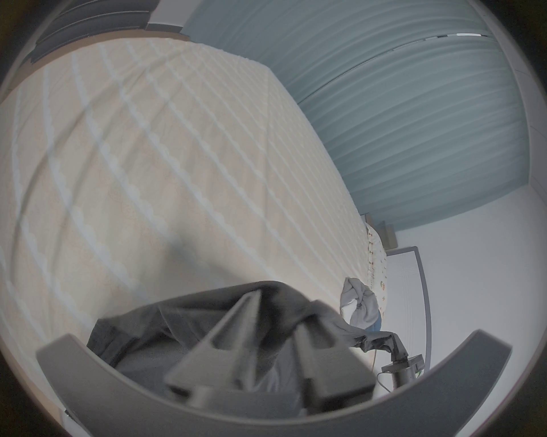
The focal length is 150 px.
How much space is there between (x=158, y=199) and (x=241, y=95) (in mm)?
423

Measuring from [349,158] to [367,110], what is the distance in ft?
1.452

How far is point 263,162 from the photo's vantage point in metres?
0.356

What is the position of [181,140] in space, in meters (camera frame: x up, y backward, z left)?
(0.130, -0.207, 0.154)

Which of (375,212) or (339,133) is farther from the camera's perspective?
(375,212)

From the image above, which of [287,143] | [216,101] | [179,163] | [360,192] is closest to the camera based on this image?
[179,163]

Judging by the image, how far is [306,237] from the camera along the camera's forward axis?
0.401m

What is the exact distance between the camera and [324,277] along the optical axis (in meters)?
0.419

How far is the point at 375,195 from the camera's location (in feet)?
4.278

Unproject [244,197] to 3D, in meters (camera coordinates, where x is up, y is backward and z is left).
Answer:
(0.040, -0.278, 0.054)

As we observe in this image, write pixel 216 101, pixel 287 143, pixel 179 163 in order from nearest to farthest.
pixel 179 163 → pixel 216 101 → pixel 287 143

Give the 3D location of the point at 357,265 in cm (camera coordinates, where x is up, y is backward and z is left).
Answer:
(-26.8, -73.4, -47.8)

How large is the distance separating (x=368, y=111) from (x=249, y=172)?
1.233 metres

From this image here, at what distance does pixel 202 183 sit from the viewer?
0.723 ft

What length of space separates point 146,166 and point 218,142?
0.149 m

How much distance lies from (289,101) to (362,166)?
2.908ft

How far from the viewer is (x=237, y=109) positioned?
34.2 centimetres

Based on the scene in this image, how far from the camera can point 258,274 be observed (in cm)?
25.0

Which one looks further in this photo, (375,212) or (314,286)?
(375,212)

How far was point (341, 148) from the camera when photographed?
1.159 meters

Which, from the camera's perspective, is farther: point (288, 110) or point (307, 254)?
point (288, 110)

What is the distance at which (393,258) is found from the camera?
1212mm

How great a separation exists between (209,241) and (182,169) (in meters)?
0.118
